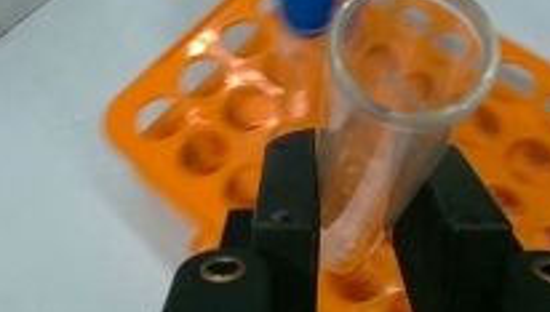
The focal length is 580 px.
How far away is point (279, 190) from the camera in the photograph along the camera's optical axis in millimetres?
84

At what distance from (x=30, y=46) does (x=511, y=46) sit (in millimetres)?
228

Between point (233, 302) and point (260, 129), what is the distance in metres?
0.143

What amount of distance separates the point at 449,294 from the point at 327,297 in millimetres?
107

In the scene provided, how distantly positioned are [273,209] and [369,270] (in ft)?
0.359

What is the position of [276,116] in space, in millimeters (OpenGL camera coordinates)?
(1, 14, -208)

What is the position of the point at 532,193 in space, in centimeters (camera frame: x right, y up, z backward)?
(8.4, -1.2, -18.5)

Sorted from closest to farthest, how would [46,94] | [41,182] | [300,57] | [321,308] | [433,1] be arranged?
[433,1], [300,57], [321,308], [41,182], [46,94]

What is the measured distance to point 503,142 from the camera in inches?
7.64

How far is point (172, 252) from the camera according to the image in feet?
0.790

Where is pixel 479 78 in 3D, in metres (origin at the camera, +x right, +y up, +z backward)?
(0.022, 0.008, -0.062)

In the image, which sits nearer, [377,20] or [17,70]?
[377,20]

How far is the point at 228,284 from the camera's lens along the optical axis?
0.225 feet

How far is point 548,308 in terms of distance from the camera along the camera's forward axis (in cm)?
6.2

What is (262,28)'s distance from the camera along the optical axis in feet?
0.739

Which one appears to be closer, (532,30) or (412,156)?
(412,156)

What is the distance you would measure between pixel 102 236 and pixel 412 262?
0.185 metres

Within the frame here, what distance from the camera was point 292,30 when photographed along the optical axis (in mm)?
142

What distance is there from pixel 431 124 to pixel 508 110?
0.152m

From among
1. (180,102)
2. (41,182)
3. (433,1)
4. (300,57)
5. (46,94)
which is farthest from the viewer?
(46,94)

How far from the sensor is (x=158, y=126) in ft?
0.697

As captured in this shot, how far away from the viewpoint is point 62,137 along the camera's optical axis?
270mm

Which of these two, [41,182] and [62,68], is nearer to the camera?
[41,182]
